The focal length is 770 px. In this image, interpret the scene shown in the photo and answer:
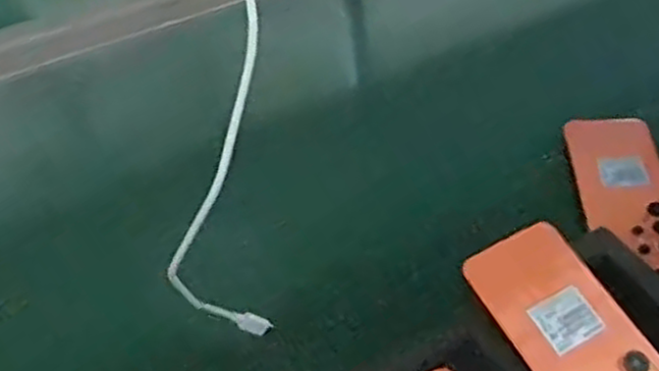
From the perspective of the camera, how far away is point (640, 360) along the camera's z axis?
1.537 ft

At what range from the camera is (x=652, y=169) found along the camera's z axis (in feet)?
2.084

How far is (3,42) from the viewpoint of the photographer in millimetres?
1067

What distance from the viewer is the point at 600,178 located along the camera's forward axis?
63.3 centimetres

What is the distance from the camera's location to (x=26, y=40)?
1077 mm

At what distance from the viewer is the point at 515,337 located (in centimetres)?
48.6

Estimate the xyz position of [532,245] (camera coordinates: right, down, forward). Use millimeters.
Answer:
(140, 41, 519)

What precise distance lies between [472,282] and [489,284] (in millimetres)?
11

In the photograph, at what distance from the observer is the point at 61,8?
3.564ft

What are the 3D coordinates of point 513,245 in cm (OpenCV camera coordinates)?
(12.6, 4.1, 51.8)

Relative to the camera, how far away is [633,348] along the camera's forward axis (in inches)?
18.73

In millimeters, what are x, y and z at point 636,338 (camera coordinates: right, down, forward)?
(196, 98, 480)

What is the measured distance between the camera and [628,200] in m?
0.615

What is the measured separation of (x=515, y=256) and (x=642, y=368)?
105 millimetres
